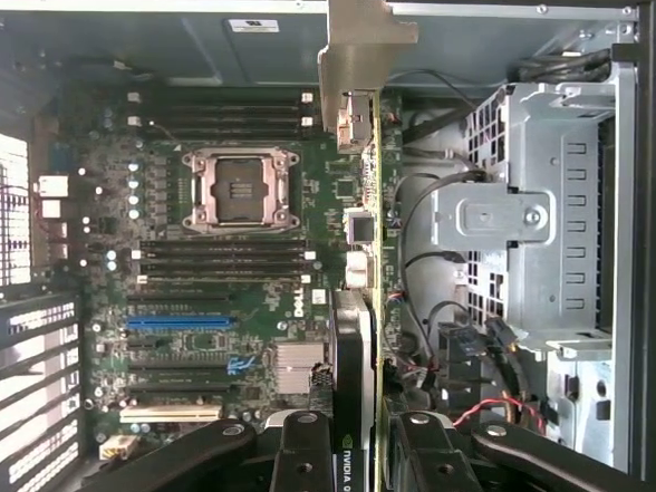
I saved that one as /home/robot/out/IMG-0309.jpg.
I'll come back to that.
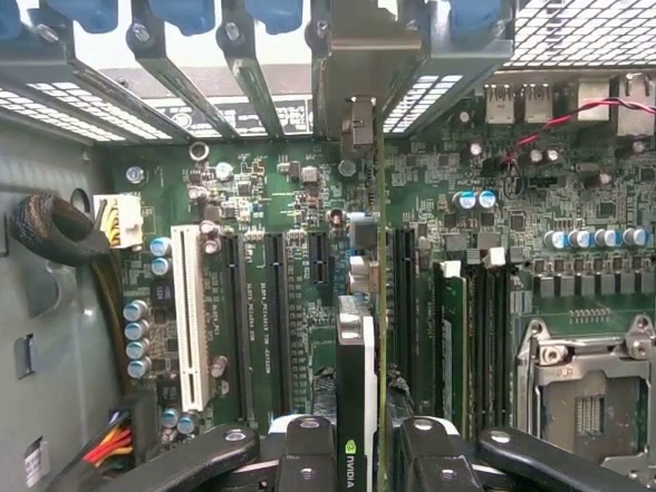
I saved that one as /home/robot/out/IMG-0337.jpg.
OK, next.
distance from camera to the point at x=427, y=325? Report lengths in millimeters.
216 mm
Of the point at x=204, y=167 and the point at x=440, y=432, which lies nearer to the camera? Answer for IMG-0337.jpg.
the point at x=440, y=432
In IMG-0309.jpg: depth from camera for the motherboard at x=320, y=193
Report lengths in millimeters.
394 mm
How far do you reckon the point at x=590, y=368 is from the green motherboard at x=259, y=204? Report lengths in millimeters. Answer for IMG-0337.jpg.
184 mm
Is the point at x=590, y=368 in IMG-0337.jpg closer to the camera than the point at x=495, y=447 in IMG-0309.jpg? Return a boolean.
false
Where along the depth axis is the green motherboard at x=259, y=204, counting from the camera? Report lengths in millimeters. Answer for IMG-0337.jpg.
212 mm
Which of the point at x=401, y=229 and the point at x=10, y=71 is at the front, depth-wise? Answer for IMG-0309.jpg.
the point at x=10, y=71
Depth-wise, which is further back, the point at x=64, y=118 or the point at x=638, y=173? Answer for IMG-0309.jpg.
the point at x=64, y=118
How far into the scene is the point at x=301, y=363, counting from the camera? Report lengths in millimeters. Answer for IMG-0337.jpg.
217 mm
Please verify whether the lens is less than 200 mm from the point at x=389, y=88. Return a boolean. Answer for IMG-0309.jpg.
false
